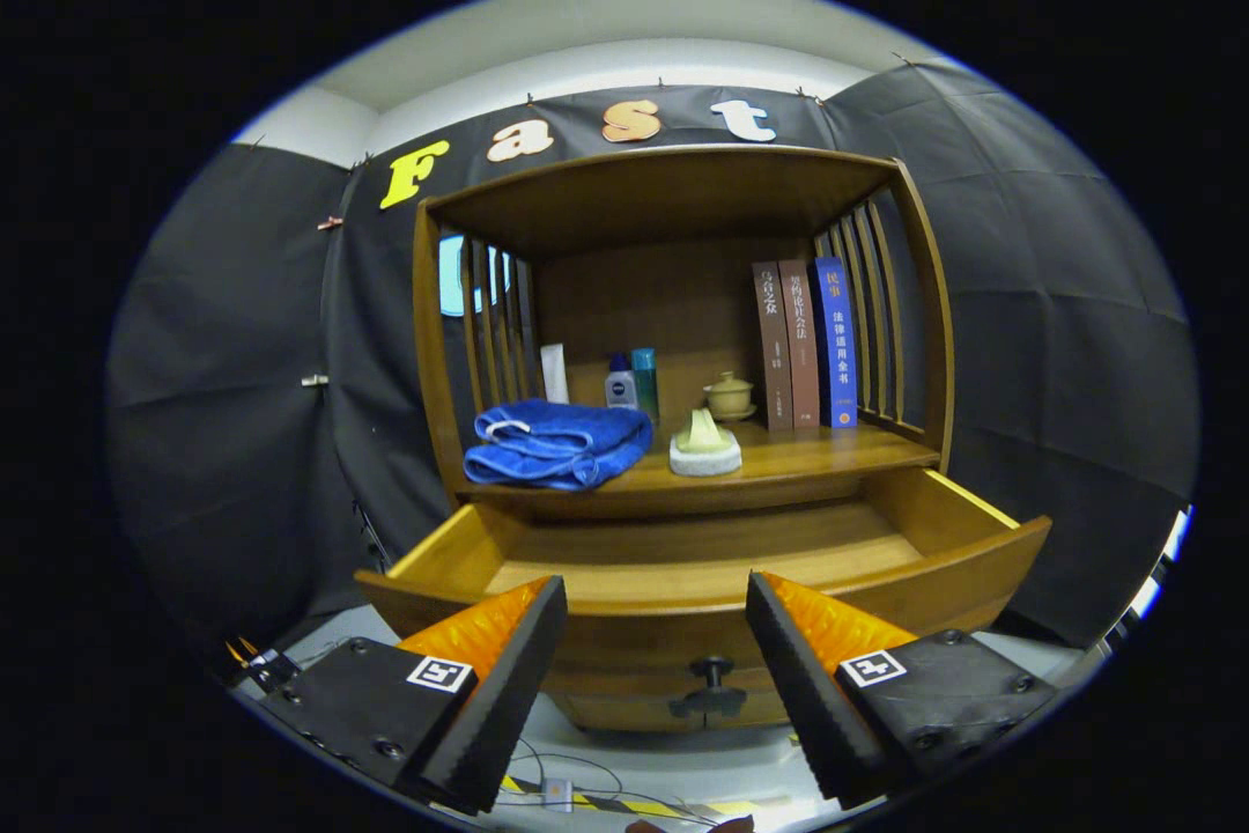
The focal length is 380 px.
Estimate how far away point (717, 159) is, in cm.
29.2
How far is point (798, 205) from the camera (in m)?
0.417
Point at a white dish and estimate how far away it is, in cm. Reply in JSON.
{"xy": [704, 446], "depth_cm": 36.8}
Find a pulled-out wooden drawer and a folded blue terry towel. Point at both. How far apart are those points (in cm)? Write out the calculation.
Pulled-out wooden drawer: at (706, 579), depth ~ 36.1 cm
Folded blue terry towel: at (555, 442), depth ~ 38.9 cm
Difference across the image ~ 22.5 cm
Depth difference = 38.9 - 36.1 = 2.8 cm
Distance = sqrt(difference across the image**2 + depth difference**2) = sqrt(22.5**2 + 2.8**2) = 22.7 cm
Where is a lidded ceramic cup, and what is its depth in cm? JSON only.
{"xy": [730, 396], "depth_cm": 57.2}
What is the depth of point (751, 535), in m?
0.434
